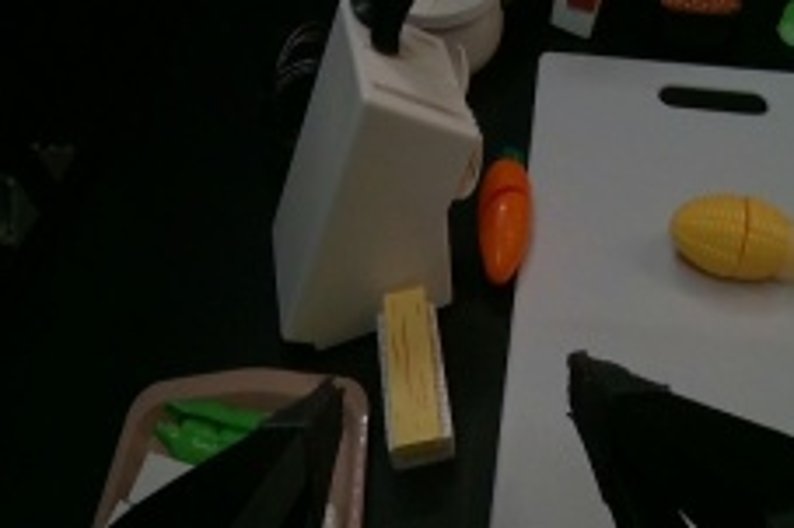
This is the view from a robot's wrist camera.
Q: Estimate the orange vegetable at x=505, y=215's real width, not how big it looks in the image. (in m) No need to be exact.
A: Around 0.03 metres, I'd say.
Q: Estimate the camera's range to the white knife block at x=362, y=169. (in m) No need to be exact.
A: Roughly 0.27 metres.
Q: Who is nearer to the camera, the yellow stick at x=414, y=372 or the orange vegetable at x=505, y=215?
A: That's the yellow stick.
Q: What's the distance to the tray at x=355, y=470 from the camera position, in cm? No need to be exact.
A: About 30 centimetres.
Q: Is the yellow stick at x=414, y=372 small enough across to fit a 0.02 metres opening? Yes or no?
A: No.
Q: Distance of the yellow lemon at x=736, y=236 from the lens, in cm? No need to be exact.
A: Roughly 32 centimetres from the viewpoint.
